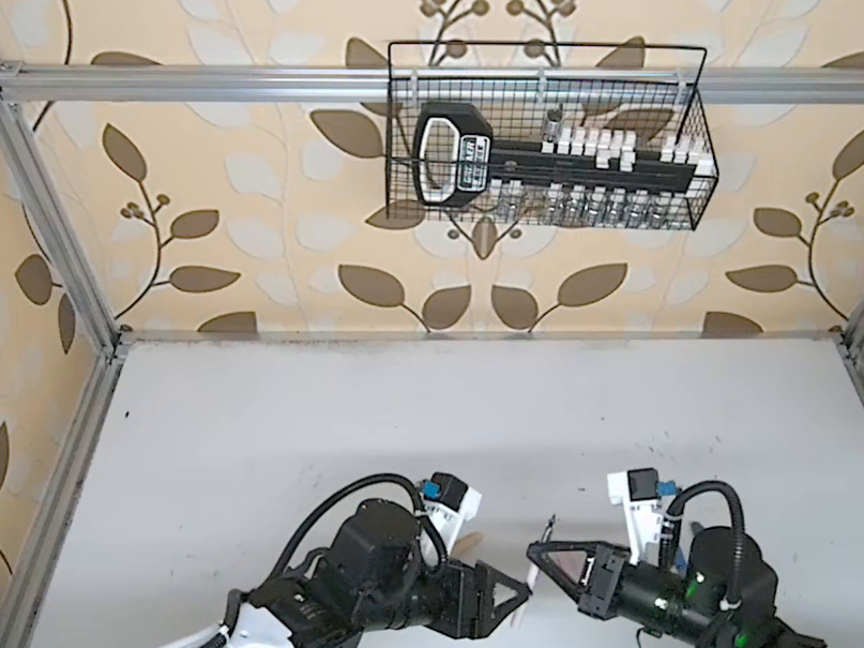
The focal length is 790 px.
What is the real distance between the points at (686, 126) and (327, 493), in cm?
61.4
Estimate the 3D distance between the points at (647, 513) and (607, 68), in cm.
53.6
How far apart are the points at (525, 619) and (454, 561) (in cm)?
11.4
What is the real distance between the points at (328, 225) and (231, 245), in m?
0.146
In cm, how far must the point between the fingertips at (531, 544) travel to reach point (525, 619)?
7.5
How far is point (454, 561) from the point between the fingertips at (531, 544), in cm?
9.9
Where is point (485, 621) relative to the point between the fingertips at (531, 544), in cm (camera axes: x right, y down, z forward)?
-5.2, 5.9, -7.6
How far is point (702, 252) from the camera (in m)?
1.135
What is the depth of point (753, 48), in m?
0.911
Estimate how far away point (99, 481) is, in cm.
107.7
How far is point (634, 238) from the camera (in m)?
1.129
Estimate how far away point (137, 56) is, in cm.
93.2
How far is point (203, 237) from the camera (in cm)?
111.7
